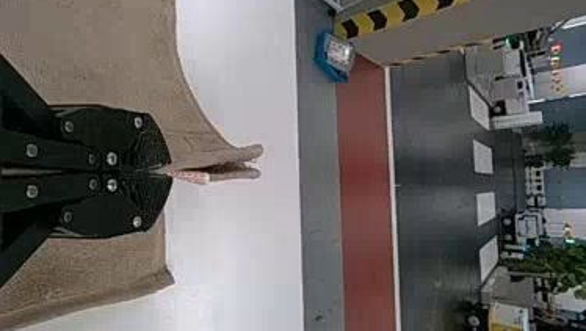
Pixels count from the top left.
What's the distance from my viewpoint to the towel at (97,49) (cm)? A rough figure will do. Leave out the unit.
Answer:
29
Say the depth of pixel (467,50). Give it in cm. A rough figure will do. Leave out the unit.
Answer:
593
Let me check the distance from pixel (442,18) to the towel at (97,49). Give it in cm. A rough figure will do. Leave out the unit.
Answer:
219
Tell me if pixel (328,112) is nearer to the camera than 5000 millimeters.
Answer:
Yes
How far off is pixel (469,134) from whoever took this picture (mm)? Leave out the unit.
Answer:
5705
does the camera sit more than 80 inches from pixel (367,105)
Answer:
Yes
